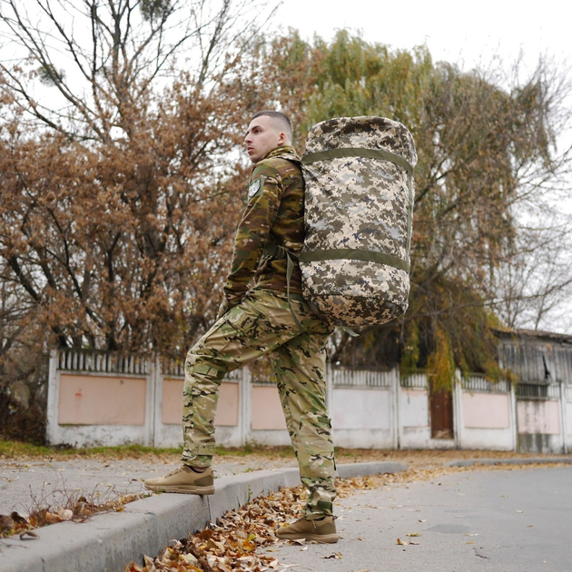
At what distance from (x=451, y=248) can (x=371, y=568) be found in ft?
44.9

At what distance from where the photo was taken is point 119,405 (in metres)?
13.8

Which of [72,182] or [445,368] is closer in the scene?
[72,182]

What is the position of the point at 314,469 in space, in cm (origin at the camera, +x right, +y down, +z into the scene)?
(16, 102, 401)

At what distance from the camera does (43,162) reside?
1249 centimetres

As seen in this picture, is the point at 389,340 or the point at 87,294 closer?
the point at 87,294

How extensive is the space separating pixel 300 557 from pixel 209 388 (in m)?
1.00

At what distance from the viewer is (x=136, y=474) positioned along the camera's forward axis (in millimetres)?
6883

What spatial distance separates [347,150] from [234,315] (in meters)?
1.10

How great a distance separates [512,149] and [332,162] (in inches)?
615

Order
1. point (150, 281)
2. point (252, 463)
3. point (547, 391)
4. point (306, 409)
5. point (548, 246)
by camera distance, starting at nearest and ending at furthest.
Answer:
point (306, 409) → point (252, 463) → point (150, 281) → point (548, 246) → point (547, 391)

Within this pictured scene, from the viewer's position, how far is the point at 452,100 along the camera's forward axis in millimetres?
17750

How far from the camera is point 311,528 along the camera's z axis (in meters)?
4.07

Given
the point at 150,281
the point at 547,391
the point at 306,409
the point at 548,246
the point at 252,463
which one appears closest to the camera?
the point at 306,409

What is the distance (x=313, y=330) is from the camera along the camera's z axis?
164 inches

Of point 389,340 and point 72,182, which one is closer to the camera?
point 72,182

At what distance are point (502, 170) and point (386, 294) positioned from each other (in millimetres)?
15234

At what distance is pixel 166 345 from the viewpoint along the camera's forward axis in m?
14.1

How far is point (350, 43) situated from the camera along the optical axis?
19906 millimetres

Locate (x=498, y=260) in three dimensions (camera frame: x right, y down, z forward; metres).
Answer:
(4.84, -0.59, 16.52)

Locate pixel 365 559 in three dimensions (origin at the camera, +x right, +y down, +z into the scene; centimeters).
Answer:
(41, 143, 378)

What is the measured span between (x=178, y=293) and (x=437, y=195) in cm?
764

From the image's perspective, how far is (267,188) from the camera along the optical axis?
13.2ft
